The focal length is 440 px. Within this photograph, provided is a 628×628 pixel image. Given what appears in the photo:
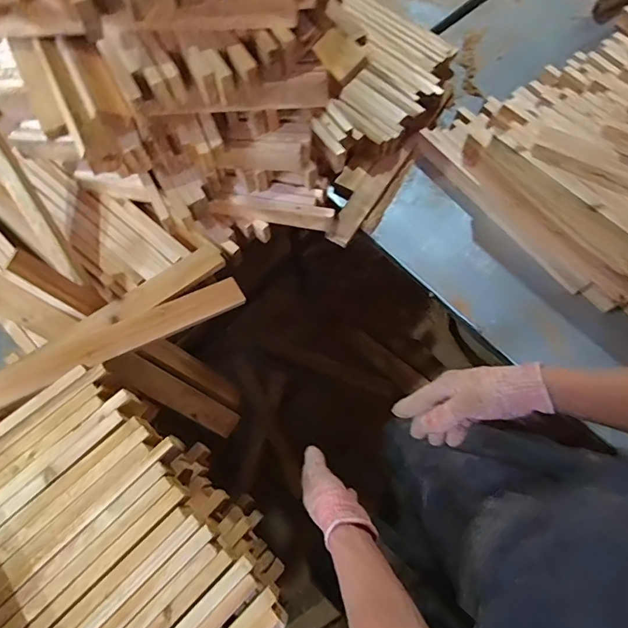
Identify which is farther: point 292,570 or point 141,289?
point 292,570

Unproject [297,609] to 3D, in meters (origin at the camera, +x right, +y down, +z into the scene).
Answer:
(-0.046, 0.810, 1.230)

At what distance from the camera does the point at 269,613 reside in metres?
0.523

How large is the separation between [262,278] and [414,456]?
82.3cm

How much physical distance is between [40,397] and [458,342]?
103.9cm

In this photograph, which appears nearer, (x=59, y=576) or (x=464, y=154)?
(x=59, y=576)

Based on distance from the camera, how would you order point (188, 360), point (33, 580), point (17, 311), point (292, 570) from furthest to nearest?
point (292, 570), point (188, 360), point (17, 311), point (33, 580)

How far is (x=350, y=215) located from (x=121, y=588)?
0.707 m

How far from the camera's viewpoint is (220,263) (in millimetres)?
775

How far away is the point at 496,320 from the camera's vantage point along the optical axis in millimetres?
838

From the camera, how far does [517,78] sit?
1159 mm

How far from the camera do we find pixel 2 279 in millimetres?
650

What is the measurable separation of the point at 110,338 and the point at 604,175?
873 millimetres

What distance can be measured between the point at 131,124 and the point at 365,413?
42.90 inches

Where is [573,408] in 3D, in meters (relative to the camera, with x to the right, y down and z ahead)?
(0.284, 0.103, 0.489)

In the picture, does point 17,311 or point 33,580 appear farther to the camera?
point 17,311

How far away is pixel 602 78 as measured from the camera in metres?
0.946

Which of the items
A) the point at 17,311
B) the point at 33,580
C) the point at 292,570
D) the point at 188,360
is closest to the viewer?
the point at 33,580

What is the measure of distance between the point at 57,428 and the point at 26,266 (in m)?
0.249

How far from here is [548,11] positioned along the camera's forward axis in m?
1.136

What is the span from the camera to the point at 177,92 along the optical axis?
609 millimetres

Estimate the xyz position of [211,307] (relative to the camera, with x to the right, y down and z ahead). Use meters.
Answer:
(-0.171, -0.012, 0.741)

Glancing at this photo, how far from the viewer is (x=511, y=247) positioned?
0.903 metres
